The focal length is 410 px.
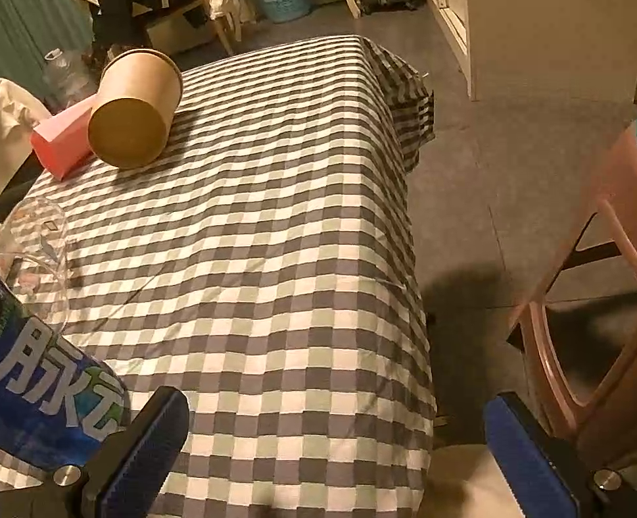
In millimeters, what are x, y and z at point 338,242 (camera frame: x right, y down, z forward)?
(10, -8, 202)

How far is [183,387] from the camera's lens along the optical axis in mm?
171

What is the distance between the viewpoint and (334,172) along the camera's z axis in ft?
0.79

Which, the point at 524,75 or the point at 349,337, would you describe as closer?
the point at 349,337

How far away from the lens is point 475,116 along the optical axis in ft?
3.64

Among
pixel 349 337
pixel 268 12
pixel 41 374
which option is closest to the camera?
pixel 41 374

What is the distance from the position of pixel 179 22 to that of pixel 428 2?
1430 mm

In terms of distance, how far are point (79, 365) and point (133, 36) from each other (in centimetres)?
175.1

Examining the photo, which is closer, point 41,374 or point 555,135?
point 41,374

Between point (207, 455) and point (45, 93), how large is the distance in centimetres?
303.6

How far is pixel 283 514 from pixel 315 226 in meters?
0.14

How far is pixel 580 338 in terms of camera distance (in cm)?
61.6

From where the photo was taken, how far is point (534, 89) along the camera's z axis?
1079mm

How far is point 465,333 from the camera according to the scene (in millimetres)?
695

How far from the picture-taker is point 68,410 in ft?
0.44

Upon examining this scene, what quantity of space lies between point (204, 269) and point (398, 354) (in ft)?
0.36

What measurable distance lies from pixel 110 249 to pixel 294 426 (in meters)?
0.19

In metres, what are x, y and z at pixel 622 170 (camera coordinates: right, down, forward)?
(0.285, -0.088, 0.297)

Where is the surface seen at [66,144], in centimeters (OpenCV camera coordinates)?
(-25.9, -12.0, 34.6)

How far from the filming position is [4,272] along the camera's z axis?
0.28 metres

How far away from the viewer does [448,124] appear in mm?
1109

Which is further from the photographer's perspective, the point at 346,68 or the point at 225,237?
the point at 346,68

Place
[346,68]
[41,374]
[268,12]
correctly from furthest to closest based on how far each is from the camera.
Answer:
[268,12] → [346,68] → [41,374]
